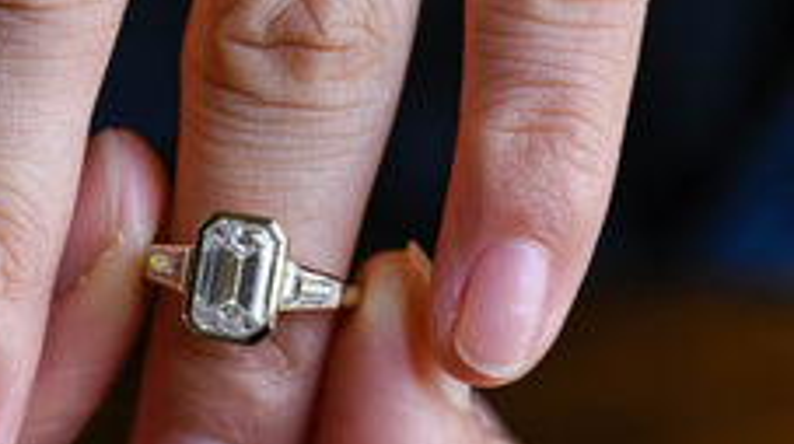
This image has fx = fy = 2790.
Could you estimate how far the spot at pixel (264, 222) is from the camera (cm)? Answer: Its depth is about 24.7 centimetres.
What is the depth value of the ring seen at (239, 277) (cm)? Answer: Approximately 24.3 centimetres.
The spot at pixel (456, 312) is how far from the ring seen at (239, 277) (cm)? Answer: Estimated: 1.9 centimetres.
